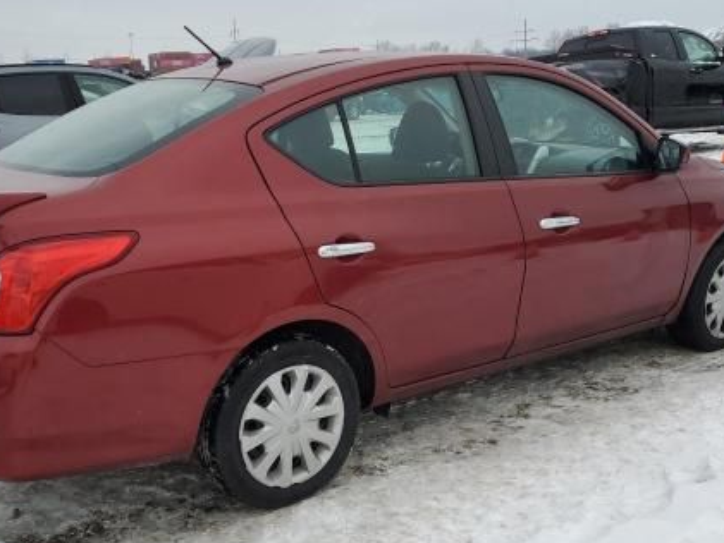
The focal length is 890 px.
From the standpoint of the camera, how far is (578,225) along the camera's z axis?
3892mm

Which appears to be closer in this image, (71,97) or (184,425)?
(184,425)

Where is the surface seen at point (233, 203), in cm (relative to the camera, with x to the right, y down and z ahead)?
(-43, -23, 297)

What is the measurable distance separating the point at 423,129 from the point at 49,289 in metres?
1.67

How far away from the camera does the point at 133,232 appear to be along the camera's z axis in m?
2.75

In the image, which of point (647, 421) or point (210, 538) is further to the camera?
point (647, 421)

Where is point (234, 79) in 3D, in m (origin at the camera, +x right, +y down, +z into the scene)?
(-0.50, -0.75, 3.48)

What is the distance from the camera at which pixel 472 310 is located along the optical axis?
11.7 ft

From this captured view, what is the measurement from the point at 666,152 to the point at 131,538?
3003 mm

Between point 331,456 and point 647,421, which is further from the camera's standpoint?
point 647,421

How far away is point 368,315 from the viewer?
3.25m

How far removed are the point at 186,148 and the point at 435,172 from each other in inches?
41.8

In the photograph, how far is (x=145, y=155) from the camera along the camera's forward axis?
2.95 metres

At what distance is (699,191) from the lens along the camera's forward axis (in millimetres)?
4488

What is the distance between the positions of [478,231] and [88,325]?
1612 millimetres

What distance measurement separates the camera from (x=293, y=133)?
3.20 meters

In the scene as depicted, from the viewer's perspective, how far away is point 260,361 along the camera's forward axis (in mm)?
2989

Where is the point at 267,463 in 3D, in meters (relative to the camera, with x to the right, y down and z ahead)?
(-0.33, 0.67, 3.09)

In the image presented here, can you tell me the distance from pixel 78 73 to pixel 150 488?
638 cm

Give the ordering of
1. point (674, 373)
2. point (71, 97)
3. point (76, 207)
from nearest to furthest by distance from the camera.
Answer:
point (76, 207) → point (674, 373) → point (71, 97)

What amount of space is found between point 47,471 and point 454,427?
73.3 inches

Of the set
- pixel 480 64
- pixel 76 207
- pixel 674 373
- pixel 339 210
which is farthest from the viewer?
pixel 674 373

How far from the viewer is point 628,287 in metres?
4.18
